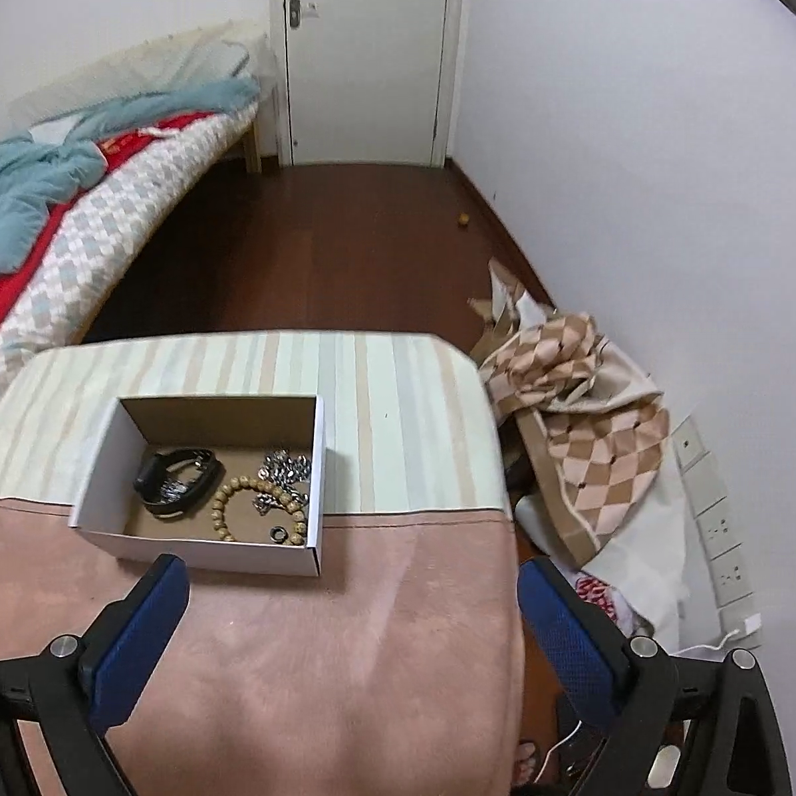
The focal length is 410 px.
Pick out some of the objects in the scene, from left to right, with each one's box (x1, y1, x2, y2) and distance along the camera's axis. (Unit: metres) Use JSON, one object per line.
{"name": "white cardboard box", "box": [69, 396, 326, 577], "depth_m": 0.290}
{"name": "silver metal chain", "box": [159, 459, 205, 501], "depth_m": 0.336}
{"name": "wooden bead bracelet", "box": [211, 475, 307, 546], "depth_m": 0.331}
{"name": "silver metal chain", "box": [253, 449, 311, 516], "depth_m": 0.350}
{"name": "brown checkered fabric", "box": [480, 314, 669, 565], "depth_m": 0.655}

